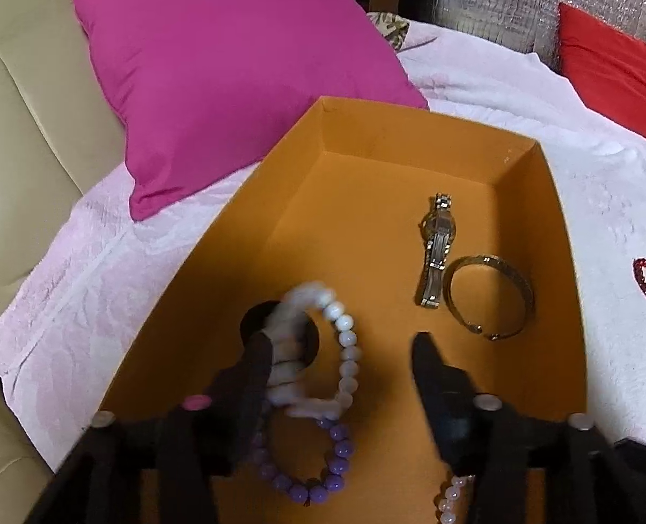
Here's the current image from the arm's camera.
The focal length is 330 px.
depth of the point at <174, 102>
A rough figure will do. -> About 230 millimetres.
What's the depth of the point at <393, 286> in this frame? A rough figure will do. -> About 209 millimetres.
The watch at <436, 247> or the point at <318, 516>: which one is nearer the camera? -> The point at <318, 516>.
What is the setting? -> It looks like a bed or sofa covered with a white cloth.
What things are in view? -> A watch, a metal bangle, beaded bracelets, a dark round object, an orange box, and pink and red pillows are in view, along with black gripper fingers.
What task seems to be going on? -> Picking up or placing bead bracelets
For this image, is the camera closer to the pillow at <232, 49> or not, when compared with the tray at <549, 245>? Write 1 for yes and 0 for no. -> 0
